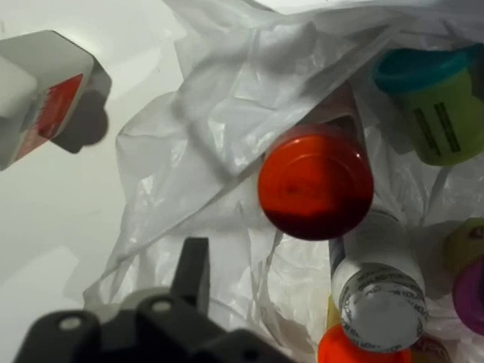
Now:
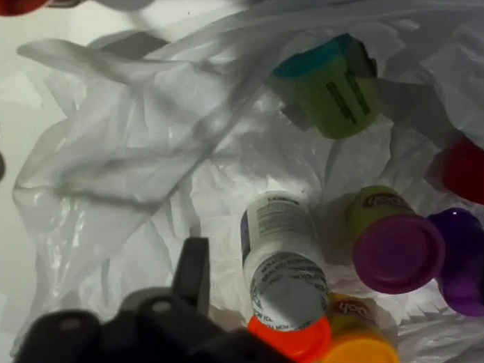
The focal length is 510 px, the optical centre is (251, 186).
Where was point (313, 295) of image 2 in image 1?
[410, 316]
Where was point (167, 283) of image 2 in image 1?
[244, 277]
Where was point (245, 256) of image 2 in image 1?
[336, 263]
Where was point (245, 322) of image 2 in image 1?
[311, 337]
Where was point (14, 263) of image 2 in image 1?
[93, 227]
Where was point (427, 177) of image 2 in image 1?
out of view
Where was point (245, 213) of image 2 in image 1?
hidden
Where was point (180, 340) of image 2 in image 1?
on the gripper
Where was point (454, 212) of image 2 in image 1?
out of view
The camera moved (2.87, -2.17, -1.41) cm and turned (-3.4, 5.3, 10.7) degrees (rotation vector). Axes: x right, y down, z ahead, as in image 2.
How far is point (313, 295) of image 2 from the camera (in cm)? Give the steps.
Match in image 1: (410, 316)
Lens distortion: small
Without the rotation = (410, 316) rotated by (3.4, -5.3, -10.7) degrees = (376, 255)
Parallax in x = 376 - 313 = 63 px
Pixels from centre = 376 - 251 = 125 px
Depth = (focal length · move right - pixels from centre · move ahead) / parallax = (510 · 2.87 - 125 · (-1.41)) / 63 = (1463.7 - (-176.25)) / 63 = 1639.95 / 63 = 26.0 cm
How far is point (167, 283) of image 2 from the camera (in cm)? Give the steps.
Match in image 1: (244, 277)
Lens distortion: small
Without the rotation = (244, 277) rotated by (3.4, -5.3, -10.7) degrees = (211, 251)
Parallax in x = 211 - 167 = 44 px
Pixels from centre = 211 - 251 = -40 px
Depth = (focal length · move right - pixels from centre · move ahead) / parallax = (510 · 2.87 - (-40) · (-1.41)) / 44 = (1463.7 - 56.4) / 44 = 1407.3 / 44 = 32.0 cm
